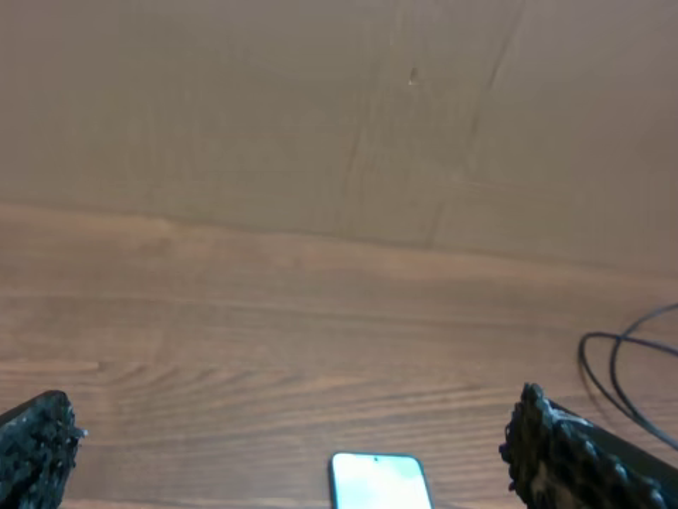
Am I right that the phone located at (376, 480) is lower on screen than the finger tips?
Yes.
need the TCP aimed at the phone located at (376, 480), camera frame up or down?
Down.
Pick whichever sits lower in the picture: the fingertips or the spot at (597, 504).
The spot at (597, 504).
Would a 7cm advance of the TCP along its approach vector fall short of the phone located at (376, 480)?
Yes.
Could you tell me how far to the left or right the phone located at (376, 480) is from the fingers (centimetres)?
5.9cm right.
